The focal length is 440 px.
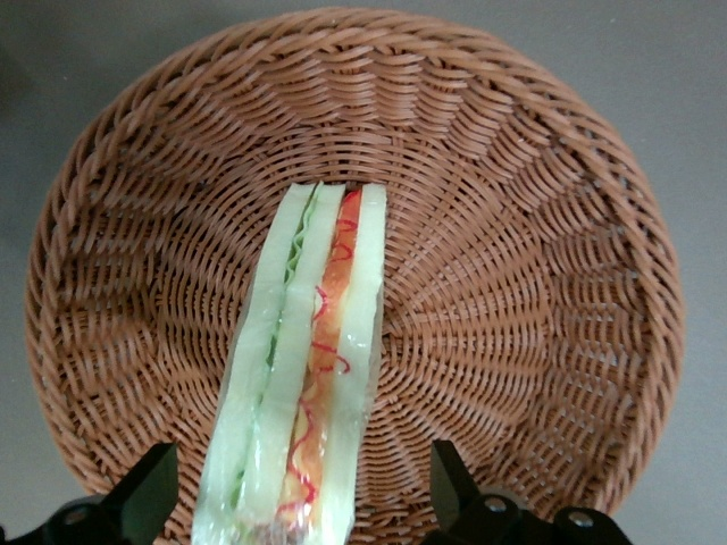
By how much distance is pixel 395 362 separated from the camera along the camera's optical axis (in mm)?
242

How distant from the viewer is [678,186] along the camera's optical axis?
0.23 meters

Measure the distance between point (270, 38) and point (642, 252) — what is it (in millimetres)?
175

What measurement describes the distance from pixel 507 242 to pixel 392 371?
0.303 feet

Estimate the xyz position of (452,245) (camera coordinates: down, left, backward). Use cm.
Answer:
(-1.7, -4.4, -22.5)

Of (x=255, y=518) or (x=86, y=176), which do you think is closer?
(x=255, y=518)

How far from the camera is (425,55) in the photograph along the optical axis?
172 millimetres

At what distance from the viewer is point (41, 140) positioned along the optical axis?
22.8cm

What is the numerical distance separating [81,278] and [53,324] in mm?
23

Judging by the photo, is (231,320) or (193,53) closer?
(193,53)

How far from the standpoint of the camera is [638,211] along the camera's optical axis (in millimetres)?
181

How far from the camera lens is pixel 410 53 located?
0.572 feet

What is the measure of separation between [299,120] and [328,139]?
16 mm

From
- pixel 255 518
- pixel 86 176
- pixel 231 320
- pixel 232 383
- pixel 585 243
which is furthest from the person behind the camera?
pixel 231 320

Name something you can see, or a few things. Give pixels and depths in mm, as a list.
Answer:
- sandwich (308, 376): 156 mm
- basket (523, 285): 228 mm

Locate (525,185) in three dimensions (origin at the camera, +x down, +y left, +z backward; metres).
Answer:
(-0.043, -0.074, -0.206)

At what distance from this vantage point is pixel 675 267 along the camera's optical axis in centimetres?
18.4

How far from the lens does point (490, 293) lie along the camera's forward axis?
9.08 inches
